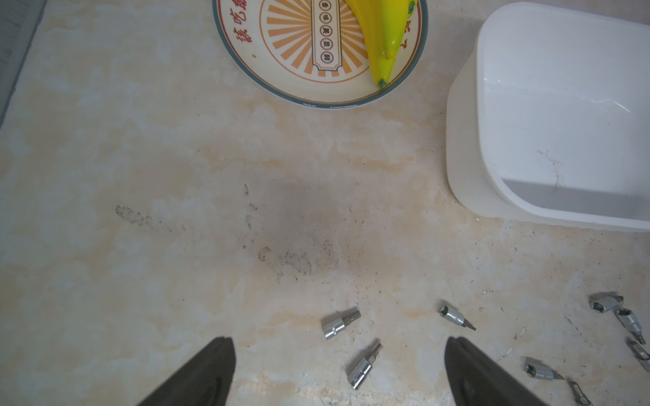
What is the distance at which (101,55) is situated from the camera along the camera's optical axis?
20.5cm

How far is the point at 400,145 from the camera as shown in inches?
8.70

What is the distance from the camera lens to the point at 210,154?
0.661 feet

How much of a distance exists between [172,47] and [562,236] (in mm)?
412

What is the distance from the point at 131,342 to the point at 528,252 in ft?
1.147

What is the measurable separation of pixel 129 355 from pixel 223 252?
0.096 meters

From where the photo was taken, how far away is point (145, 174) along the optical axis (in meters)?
0.193

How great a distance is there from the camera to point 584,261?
0.221m

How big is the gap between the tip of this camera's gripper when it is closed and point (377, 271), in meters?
0.113

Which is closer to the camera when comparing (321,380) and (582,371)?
(321,380)

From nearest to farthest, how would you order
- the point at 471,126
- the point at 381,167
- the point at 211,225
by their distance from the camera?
the point at 471,126
the point at 211,225
the point at 381,167

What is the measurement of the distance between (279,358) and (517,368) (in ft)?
0.681

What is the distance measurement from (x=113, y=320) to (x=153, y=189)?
99mm

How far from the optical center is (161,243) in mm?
186

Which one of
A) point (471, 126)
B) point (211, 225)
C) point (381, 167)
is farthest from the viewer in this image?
point (381, 167)

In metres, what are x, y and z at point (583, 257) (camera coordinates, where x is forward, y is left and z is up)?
(0.221, -0.248, -0.042)

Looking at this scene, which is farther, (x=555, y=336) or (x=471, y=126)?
(x=555, y=336)

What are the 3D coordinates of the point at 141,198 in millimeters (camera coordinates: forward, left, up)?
(190, 159, 10)

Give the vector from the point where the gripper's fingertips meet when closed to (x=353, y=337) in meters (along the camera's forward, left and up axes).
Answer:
(0.095, -0.019, -0.048)

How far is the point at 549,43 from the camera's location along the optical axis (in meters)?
0.197

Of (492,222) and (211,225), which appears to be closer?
(211,225)

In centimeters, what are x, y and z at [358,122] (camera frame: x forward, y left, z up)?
(22.0, -2.8, 8.0)

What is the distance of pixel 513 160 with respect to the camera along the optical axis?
22.8 cm

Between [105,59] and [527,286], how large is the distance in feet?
1.421

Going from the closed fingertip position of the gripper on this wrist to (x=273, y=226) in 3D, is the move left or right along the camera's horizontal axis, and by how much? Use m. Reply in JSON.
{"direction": "left", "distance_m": 0.050}

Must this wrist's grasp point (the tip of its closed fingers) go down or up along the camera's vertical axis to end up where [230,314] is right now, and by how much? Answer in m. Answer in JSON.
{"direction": "down", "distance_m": 0.028}

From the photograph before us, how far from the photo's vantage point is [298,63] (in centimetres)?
21.8
